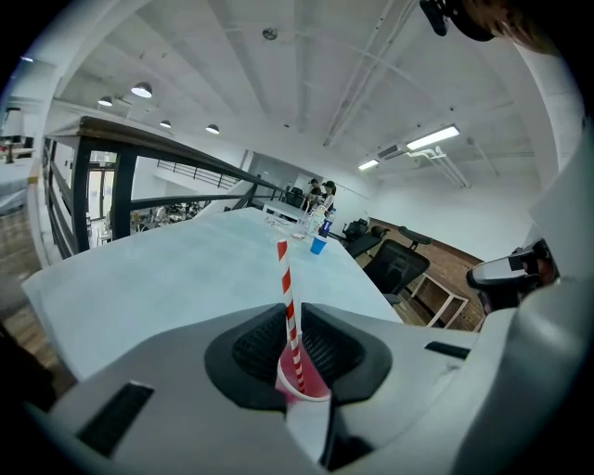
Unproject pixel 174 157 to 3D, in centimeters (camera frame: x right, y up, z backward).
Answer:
(-48.1, 30.4, -40.4)

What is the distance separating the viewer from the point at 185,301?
0.642ft

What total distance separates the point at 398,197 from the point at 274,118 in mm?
5723

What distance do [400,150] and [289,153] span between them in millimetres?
4102

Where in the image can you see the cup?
(312,382)

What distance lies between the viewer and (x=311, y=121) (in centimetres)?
409.4

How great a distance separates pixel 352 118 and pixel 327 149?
7.696ft

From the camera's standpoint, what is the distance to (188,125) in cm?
433.9

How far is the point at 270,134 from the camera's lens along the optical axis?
16.217ft

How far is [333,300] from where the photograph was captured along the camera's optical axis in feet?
1.23

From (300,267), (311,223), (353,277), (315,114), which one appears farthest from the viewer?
(315,114)

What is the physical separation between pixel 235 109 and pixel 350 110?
4.43 meters

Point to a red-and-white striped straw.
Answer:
(287, 288)

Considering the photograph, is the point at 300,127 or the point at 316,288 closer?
the point at 316,288

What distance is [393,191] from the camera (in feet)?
15.87

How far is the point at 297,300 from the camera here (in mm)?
327

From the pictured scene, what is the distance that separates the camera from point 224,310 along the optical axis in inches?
8.68

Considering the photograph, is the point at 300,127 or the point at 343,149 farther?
the point at 343,149

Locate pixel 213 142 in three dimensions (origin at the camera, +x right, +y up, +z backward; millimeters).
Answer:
(-3492, 3904, -4812)
